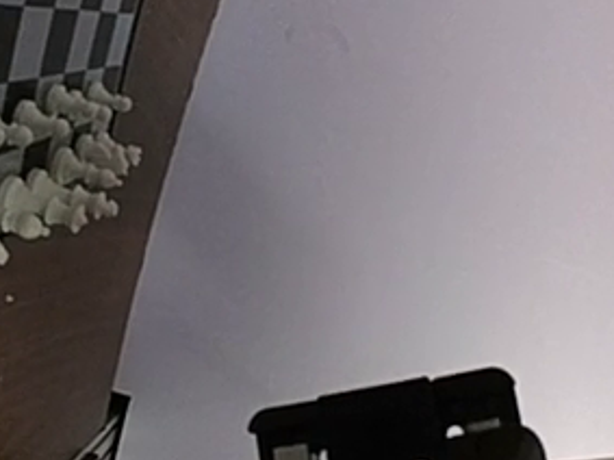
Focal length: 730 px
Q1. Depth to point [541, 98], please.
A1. 829 mm

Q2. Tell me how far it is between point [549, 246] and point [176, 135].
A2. 447 mm

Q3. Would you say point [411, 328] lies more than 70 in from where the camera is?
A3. no

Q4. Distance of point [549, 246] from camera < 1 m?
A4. yes

